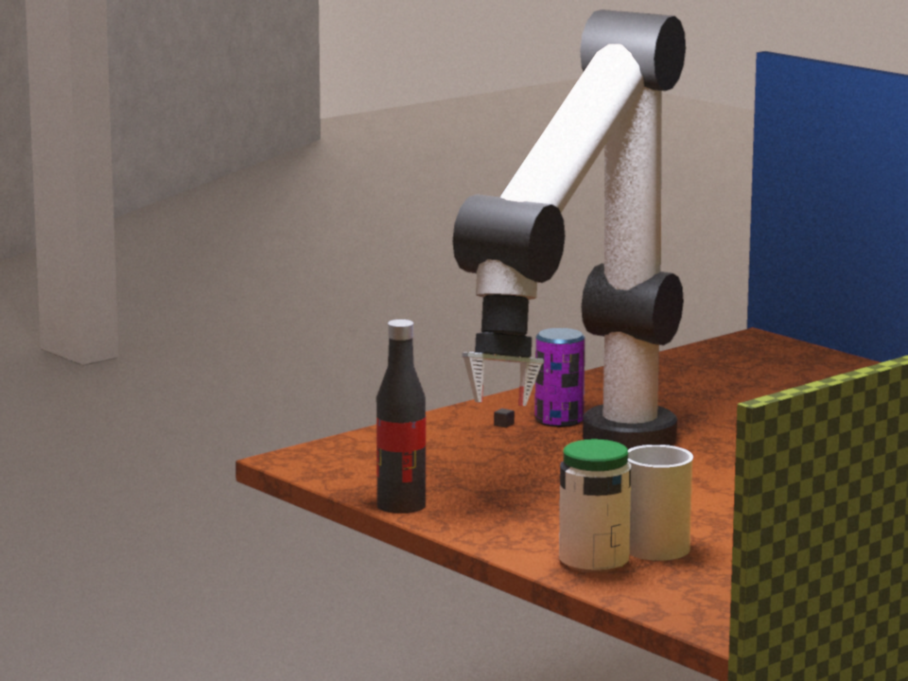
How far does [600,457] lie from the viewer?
287.4cm

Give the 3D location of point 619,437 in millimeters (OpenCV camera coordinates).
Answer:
(215, 125, 3311)

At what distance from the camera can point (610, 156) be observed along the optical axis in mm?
3243

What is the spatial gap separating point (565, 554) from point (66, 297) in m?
3.111

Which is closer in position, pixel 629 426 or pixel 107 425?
pixel 629 426

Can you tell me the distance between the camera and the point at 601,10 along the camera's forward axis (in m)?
3.229

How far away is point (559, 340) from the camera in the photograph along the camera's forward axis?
133.60 inches

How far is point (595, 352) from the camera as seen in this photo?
595.9cm

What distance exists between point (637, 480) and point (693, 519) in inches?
7.00

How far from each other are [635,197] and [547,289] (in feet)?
10.719

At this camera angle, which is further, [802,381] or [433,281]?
[433,281]

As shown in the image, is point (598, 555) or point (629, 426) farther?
point (629, 426)

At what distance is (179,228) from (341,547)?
2.599 metres

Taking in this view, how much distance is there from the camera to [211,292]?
6.475m

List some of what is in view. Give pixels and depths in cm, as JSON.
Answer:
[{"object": "bottle", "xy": [400, 427], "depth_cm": 306.7}, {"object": "mug", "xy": [660, 502], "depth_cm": 292.6}]

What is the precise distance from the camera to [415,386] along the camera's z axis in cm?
306.8

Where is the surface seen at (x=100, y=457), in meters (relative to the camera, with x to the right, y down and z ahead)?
(-0.719, 0.238, 5.210)

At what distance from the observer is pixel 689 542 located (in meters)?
2.973
